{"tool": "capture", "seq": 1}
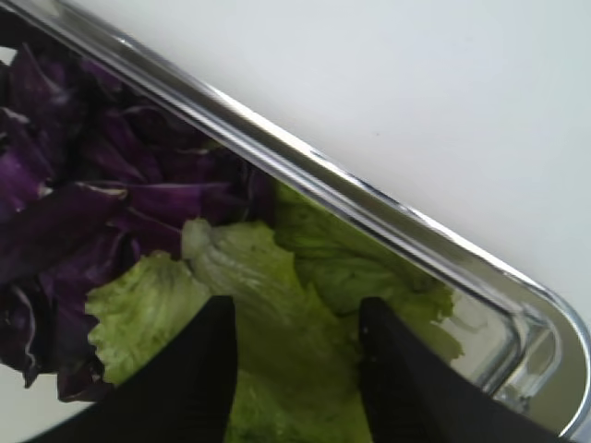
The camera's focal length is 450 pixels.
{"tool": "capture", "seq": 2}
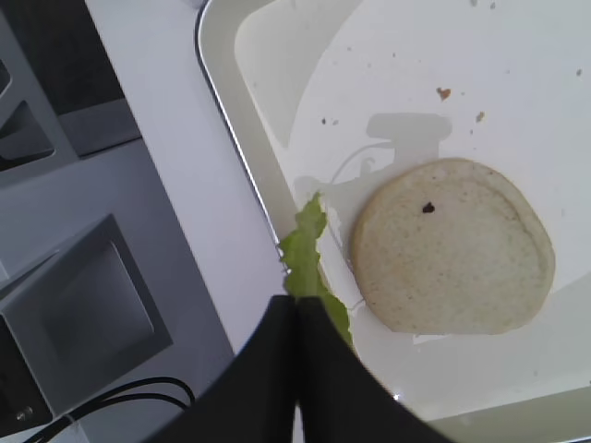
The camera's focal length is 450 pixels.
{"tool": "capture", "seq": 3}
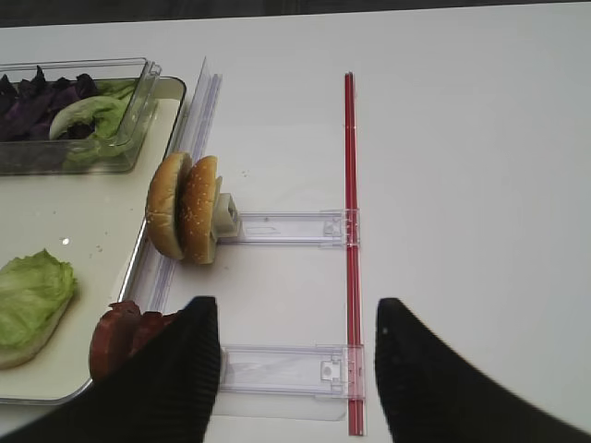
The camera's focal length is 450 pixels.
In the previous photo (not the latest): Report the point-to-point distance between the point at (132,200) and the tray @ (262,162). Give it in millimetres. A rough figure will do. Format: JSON {"value_mm": 322}
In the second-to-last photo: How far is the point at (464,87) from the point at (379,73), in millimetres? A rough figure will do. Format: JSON {"value_mm": 40}
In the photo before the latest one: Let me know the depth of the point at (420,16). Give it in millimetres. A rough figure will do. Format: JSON {"value_mm": 211}
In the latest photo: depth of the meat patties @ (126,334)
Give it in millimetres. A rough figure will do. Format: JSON {"value_mm": 304}
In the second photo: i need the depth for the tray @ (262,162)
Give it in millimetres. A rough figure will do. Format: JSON {"value_mm": 228}
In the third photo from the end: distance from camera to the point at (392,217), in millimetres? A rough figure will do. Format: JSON {"value_mm": 133}
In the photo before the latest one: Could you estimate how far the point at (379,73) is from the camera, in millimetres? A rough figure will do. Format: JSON {"value_mm": 219}
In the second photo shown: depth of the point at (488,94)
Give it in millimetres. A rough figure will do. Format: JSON {"value_mm": 209}
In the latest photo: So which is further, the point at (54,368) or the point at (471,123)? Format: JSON {"value": "point at (471,123)"}
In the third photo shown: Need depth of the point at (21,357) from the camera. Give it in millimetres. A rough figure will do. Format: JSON {"value_mm": 347}
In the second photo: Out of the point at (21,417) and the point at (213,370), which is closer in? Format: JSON {"value": "point at (21,417)"}
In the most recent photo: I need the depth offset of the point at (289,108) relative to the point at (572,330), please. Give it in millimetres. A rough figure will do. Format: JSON {"value_mm": 179}
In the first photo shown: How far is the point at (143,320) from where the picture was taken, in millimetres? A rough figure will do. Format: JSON {"value_mm": 141}
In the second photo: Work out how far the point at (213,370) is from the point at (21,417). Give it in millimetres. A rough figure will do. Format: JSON {"value_mm": 269}
